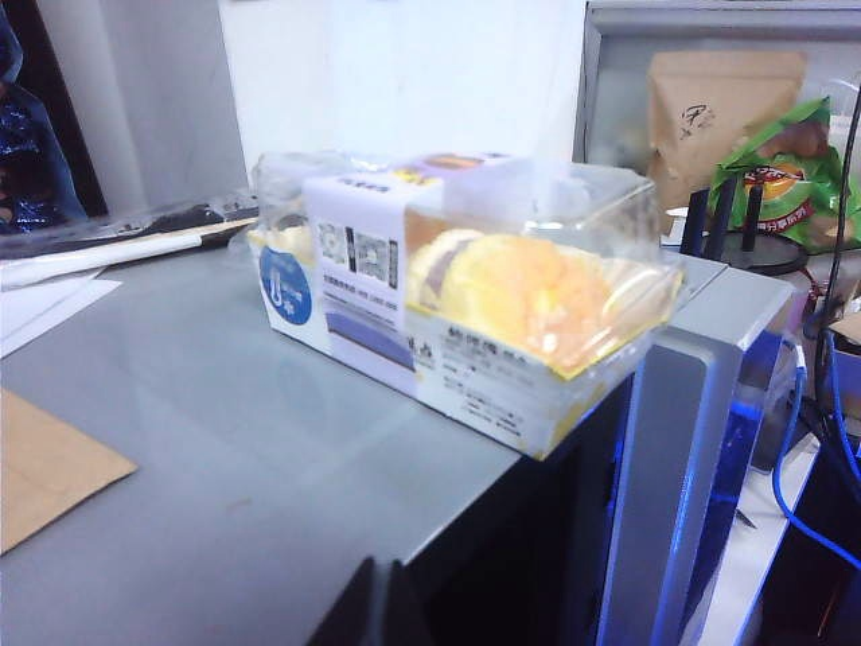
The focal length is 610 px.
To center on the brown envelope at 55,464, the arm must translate left.
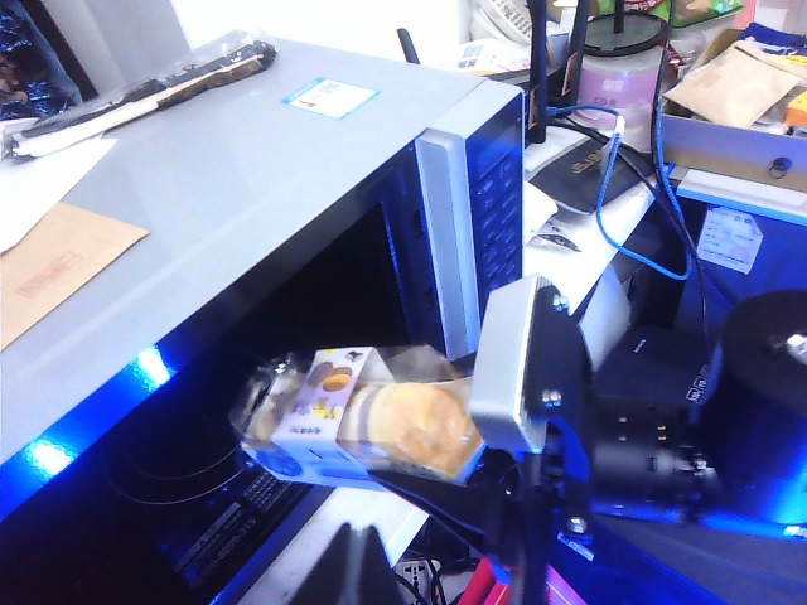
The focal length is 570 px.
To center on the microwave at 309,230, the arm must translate left.
